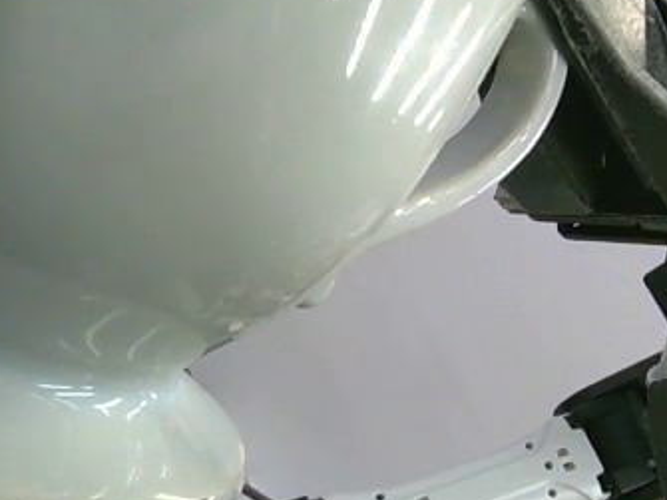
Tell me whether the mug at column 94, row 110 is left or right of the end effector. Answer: The answer is left.
